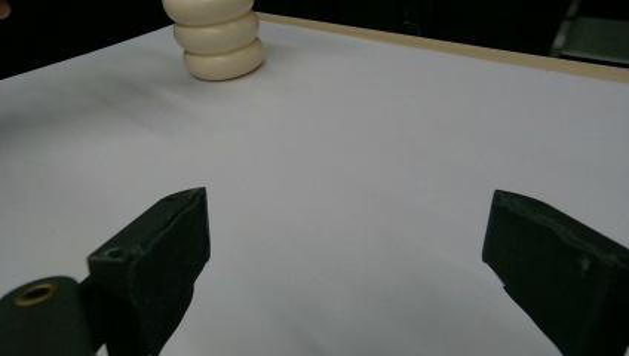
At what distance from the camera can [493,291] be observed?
0.167 m

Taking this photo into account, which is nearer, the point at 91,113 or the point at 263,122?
the point at 263,122

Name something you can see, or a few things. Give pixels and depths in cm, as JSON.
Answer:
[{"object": "holder", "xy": [217, 36], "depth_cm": 35.5}]

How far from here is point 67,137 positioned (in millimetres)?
324

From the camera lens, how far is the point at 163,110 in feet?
1.147

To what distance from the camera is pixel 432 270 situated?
0.179 meters

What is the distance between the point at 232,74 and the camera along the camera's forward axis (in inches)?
15.23

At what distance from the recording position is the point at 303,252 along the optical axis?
19.5 centimetres

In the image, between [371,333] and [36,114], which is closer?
[371,333]

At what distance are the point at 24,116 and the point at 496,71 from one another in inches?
21.05

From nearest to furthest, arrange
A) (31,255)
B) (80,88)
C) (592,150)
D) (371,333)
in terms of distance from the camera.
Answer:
(371,333) → (31,255) → (592,150) → (80,88)

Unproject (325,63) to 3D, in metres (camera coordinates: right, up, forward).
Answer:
(0.016, 0.147, 0.407)

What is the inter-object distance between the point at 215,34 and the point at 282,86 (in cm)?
9.1

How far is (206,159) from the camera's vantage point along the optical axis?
275mm

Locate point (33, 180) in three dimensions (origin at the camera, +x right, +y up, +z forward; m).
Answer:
(-0.241, -0.001, 0.275)

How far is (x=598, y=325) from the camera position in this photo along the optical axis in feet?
0.198

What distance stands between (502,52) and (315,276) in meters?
0.422

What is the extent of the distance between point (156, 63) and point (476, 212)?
1.495ft
